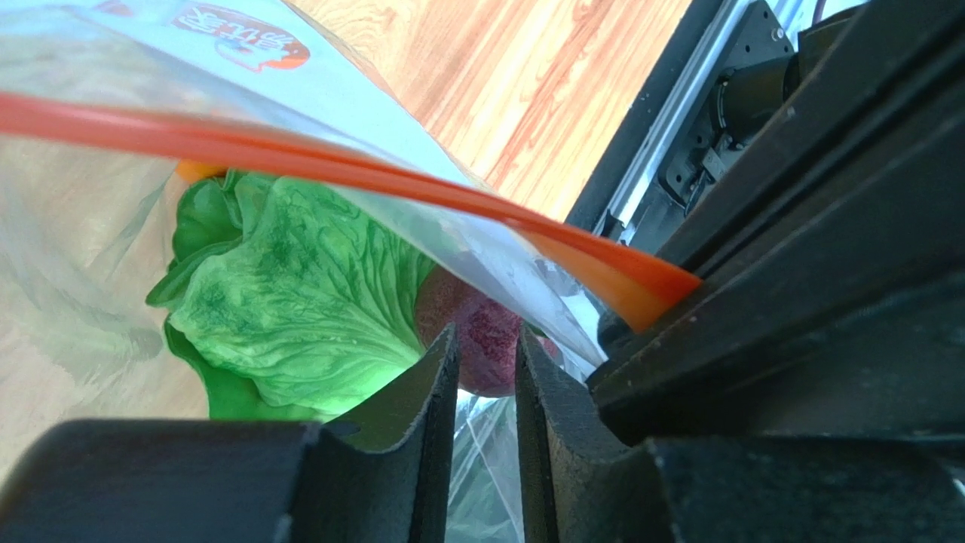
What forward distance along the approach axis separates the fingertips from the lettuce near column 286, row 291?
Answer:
59 mm
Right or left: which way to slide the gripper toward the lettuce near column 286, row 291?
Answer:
Left
